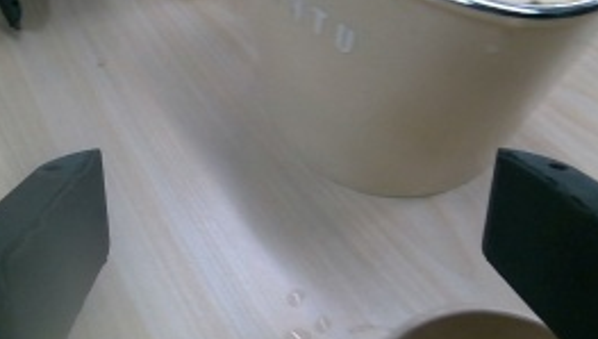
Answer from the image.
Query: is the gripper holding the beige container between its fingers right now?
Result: no, it isn't gripping it
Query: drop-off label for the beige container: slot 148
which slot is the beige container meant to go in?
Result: it should go in slot 148.
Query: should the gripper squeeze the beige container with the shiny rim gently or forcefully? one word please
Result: gently
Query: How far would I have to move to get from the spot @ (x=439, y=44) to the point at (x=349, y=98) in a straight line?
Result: roughly 0.050 m
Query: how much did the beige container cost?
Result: can't tell from the photo
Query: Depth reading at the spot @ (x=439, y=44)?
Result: roughly 0.146 m
